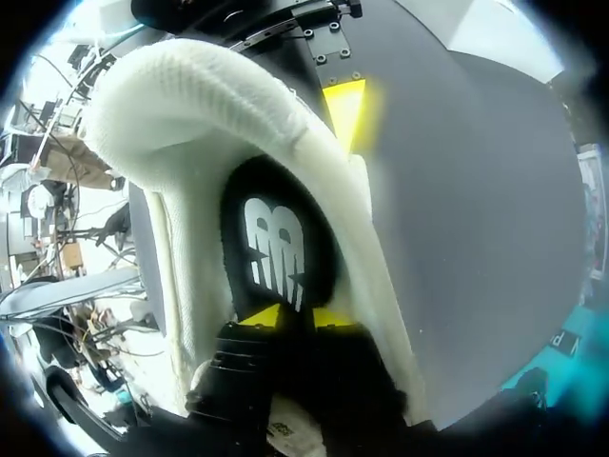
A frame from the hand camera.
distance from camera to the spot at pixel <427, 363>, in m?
0.113 metres.
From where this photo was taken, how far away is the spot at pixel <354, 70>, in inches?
2.6 inches.
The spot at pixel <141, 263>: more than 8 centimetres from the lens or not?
Yes.
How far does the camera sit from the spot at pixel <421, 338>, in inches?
4.5 inches.
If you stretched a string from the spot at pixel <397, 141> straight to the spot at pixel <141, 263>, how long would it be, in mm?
262 millimetres.
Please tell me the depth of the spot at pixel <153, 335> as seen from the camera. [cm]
74.8 centimetres.
